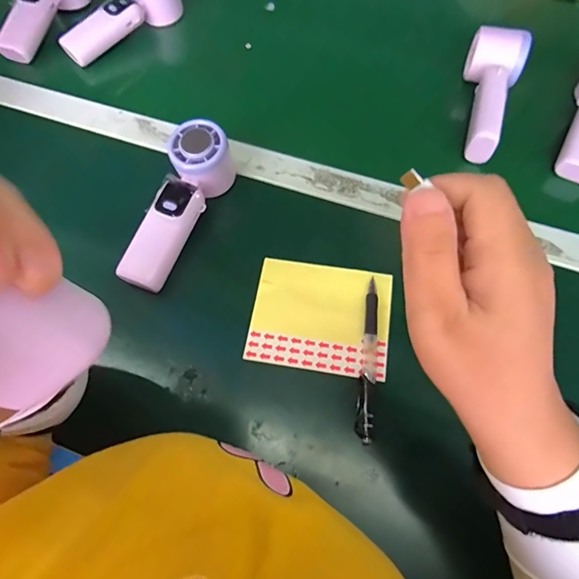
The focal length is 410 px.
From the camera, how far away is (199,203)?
389 mm

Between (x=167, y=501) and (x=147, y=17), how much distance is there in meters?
0.58

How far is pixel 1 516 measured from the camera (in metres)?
0.18

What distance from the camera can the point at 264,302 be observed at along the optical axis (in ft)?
1.23

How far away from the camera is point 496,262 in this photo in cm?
16.1

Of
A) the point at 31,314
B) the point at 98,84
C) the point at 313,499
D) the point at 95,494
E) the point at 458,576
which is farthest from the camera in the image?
the point at 98,84

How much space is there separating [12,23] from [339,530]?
2.218 ft

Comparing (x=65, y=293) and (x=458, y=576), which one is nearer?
(x=65, y=293)

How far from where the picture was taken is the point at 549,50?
62.3 centimetres

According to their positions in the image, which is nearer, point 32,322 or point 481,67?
point 32,322

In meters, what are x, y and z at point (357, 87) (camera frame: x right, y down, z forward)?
(0.097, -0.285, 0.583)

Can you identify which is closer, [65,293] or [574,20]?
[65,293]

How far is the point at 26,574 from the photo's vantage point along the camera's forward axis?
168 mm

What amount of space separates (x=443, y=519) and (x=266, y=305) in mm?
255

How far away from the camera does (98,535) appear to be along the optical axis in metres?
0.19

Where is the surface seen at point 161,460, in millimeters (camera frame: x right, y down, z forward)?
(-74, 98, 237)

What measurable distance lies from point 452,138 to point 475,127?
0.10 metres

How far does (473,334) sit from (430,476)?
11.58 inches

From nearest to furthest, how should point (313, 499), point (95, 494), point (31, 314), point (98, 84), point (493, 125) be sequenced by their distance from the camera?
point (31, 314)
point (95, 494)
point (313, 499)
point (493, 125)
point (98, 84)

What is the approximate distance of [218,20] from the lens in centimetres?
56.6

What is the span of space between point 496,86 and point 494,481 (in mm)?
398

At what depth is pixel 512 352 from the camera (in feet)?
0.53

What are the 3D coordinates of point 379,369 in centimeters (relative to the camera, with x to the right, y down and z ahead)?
(7.6, 6.8, 34.7)
